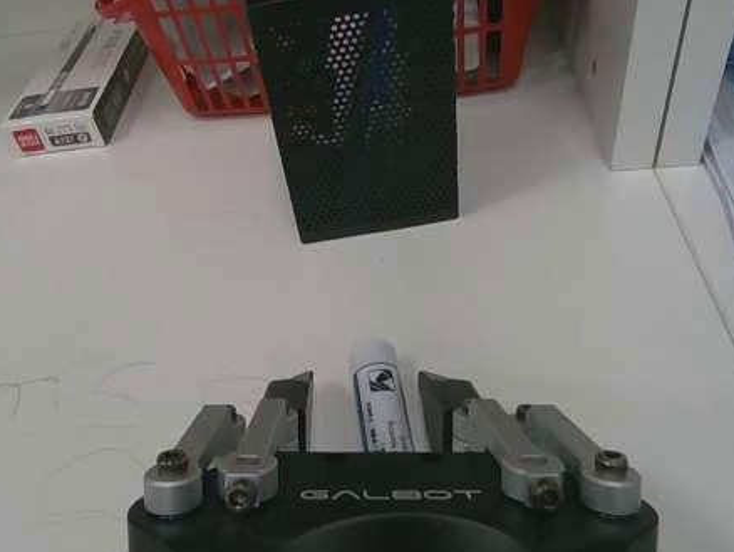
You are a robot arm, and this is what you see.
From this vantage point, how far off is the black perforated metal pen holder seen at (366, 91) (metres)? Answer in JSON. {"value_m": 0.245}
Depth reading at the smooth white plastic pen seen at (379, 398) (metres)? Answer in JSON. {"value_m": 0.214}
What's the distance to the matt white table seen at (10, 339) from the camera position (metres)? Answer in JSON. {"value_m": 0.273}
